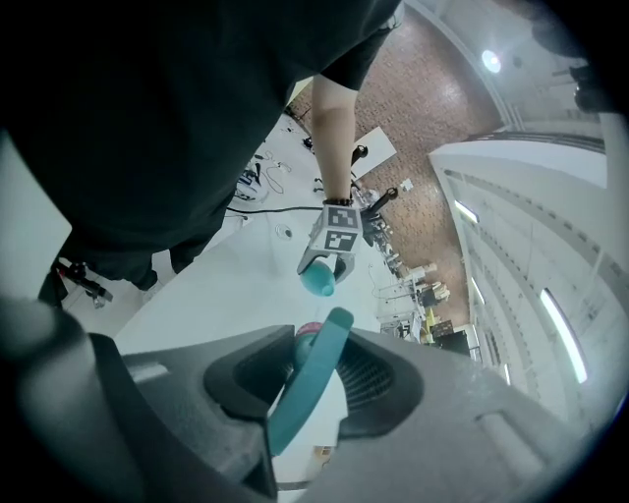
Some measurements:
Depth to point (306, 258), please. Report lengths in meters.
It's about 0.34 m away.
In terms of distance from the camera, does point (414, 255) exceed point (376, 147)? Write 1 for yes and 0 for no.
1
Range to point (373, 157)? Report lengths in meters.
Point (373, 157) sits about 3.43 m away.
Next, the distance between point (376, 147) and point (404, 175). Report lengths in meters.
I'd say 1.06 m.
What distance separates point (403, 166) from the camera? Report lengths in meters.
It's 3.34 m away.
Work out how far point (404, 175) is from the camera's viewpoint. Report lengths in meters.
Approximately 3.46 m.
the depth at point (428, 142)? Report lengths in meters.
About 2.75 m from the camera.
